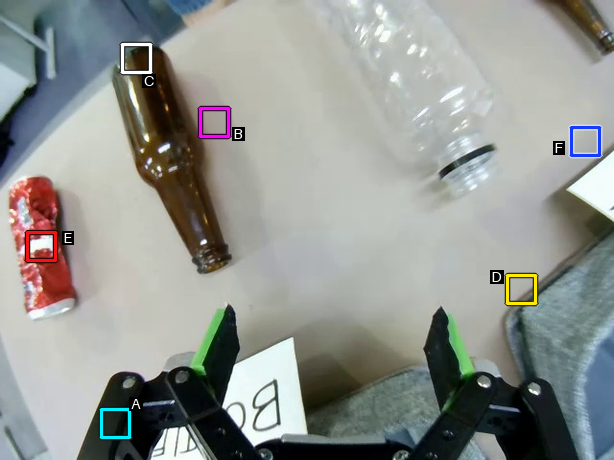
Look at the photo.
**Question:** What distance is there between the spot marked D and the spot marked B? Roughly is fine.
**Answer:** 11 inches

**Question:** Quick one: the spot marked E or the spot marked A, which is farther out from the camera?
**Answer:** the spot marked E

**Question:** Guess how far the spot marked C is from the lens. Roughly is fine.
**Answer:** 9 inches

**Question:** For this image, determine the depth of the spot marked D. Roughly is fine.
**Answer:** 9 inches

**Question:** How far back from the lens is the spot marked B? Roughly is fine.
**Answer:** 11 inches

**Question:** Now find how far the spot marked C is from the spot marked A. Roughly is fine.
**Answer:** 10 inches

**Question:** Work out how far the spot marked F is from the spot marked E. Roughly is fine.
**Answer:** 19 inches

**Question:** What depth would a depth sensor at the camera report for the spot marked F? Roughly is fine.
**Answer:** 9 inches

